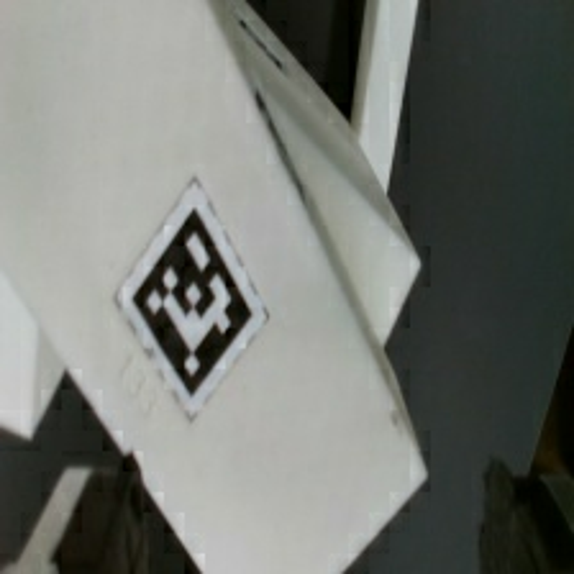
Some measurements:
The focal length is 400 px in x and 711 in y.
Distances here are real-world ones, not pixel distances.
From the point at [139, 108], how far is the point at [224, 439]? 4.9 centimeters
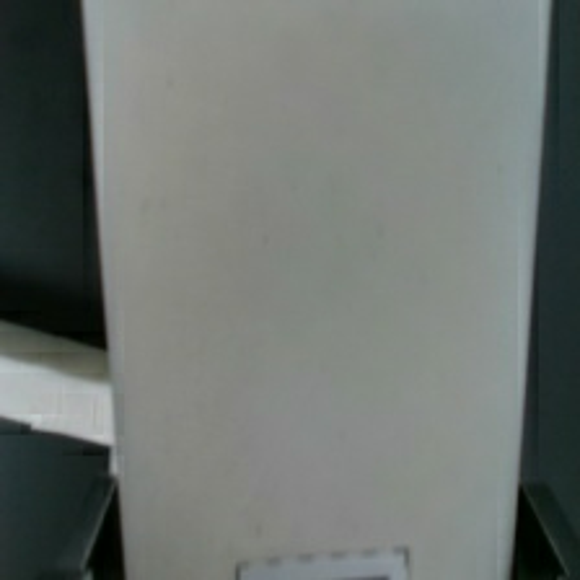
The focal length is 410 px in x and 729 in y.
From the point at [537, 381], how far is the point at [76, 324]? 30.7 centimeters
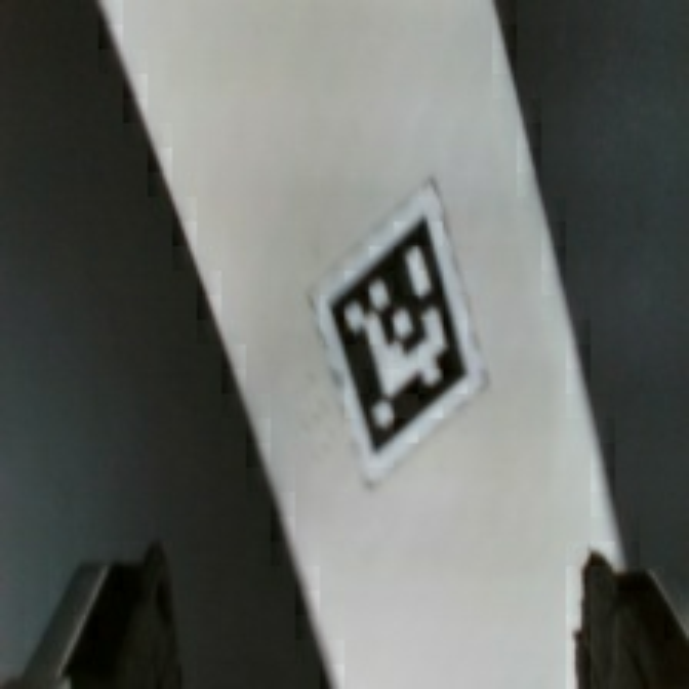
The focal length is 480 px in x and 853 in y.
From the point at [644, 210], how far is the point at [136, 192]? 12.4 centimeters
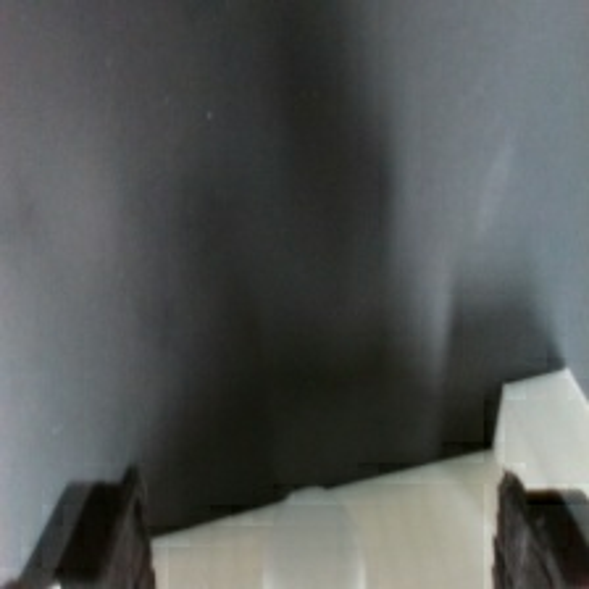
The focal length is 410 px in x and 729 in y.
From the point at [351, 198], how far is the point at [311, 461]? 4.6 centimeters
